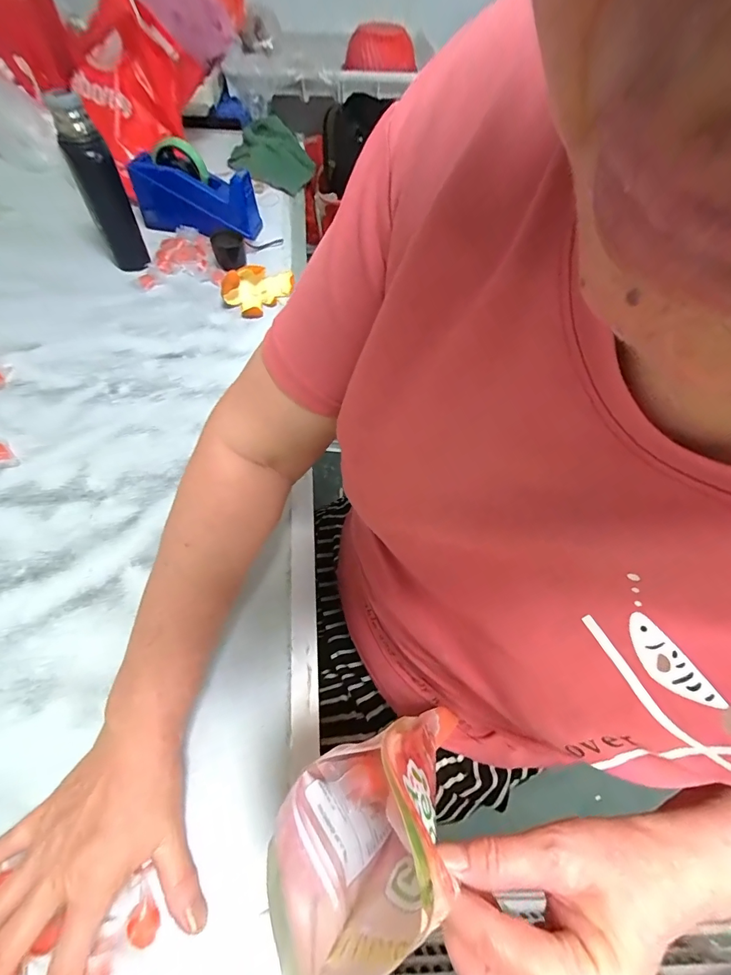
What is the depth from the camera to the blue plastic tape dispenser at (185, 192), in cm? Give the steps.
Edge pixels: (132, 188), (259, 212)
Real size across the line of sight ≈ 22.1 cm
Size in the image = √((259 − 132)² + (212 − 188)²) = 129 px
Focal length ≈ 400 px
Depth = focal length × real size / size in the image = 400 × 22.1 / 129 = 68.5 cm
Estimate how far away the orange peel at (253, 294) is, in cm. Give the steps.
Edge pixels: (220, 291), (292, 291)
Real size across the line of sight ≈ 11.2 cm
Size in the image = 292 − 220 = 72 px
Depth = focal length × real size / size in the image = 400 × 11.2 / 72 = 62.2 cm
